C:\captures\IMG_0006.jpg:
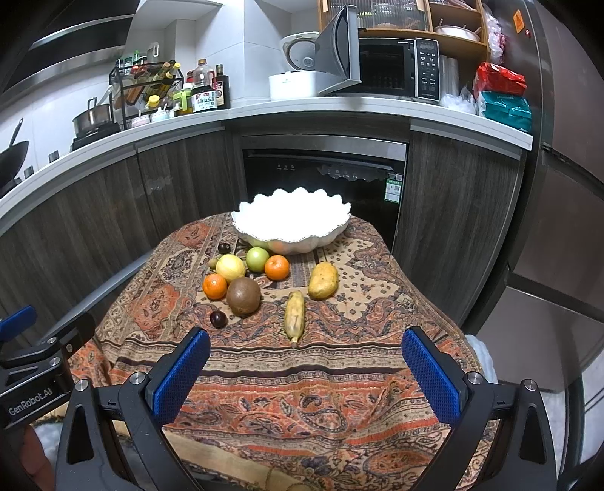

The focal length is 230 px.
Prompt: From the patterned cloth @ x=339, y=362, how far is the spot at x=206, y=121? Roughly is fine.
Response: That's roughly 80 cm.

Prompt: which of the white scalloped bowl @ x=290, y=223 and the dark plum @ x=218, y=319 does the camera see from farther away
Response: The farther one is the white scalloped bowl.

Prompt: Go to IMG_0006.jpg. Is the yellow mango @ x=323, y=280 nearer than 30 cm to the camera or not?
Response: Nope.

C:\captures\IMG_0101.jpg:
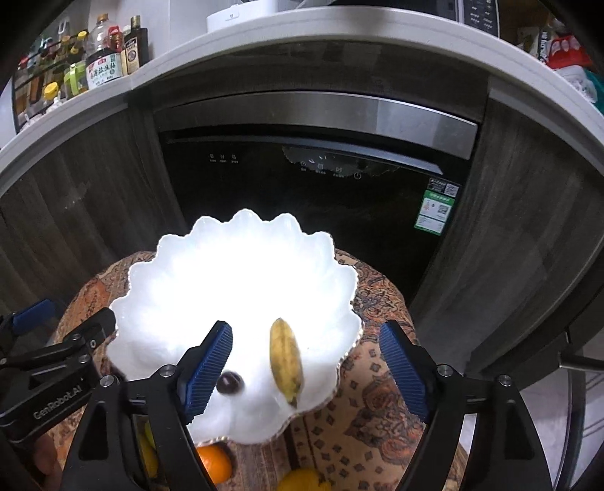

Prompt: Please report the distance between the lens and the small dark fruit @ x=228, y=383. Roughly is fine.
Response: 21 cm from the camera.

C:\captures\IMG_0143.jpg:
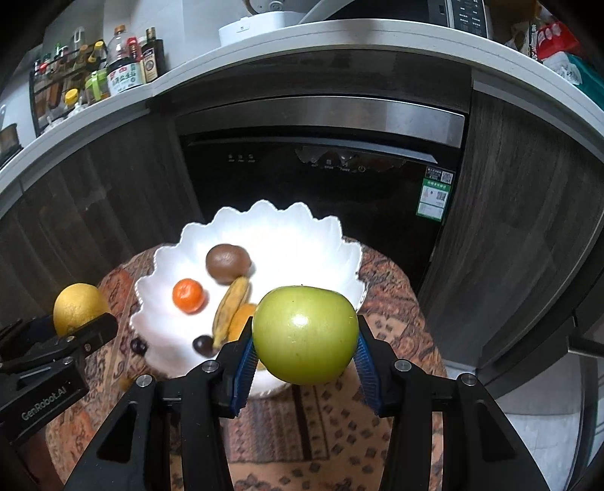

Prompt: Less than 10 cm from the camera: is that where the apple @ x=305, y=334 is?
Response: Yep.

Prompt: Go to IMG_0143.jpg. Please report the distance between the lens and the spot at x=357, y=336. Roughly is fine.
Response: About 9 cm from the camera.

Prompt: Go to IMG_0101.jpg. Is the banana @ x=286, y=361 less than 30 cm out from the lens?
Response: Yep.

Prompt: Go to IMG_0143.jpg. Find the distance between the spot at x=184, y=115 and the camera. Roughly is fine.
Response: About 41 cm.

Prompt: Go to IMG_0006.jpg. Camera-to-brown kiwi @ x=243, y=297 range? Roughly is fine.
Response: Close to 35 cm.

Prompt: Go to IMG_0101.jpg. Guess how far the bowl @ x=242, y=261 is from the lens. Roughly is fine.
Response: It's about 31 cm away.

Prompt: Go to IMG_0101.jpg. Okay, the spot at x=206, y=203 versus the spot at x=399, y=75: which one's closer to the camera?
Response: The spot at x=399, y=75 is nearer the lens.

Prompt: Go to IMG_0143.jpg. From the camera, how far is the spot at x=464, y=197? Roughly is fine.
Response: It's roughly 28 cm from the lens.

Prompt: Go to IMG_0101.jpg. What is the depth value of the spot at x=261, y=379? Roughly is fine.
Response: Roughly 22 cm.

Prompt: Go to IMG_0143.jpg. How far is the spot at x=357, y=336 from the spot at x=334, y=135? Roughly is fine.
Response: roughly 33 cm

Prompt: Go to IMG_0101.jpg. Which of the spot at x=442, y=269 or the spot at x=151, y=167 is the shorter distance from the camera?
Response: The spot at x=442, y=269 is nearer.

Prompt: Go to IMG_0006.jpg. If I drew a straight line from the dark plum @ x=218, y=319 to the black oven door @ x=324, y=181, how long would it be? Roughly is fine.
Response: I'd say 54 cm.

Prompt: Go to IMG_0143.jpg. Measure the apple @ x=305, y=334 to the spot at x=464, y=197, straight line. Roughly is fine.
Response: It's about 34 cm.

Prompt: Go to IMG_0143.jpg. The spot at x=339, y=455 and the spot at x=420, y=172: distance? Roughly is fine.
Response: 37 cm

